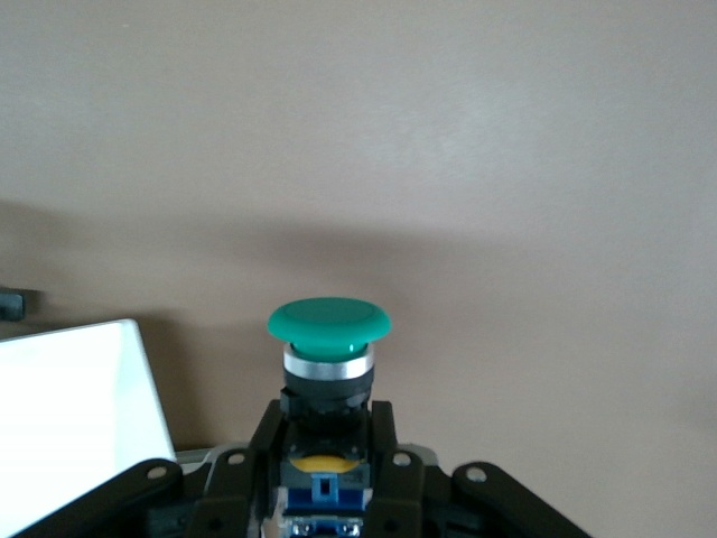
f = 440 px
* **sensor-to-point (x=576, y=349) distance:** 33.8 centimeters
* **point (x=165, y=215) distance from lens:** 34.5 centimeters
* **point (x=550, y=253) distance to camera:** 32.6 centimeters
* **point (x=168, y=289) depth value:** 35.6 centimeters
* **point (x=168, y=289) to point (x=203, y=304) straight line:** 3.1 centimeters
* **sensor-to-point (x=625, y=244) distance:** 32.0 centimeters
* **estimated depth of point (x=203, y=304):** 35.6 centimeters
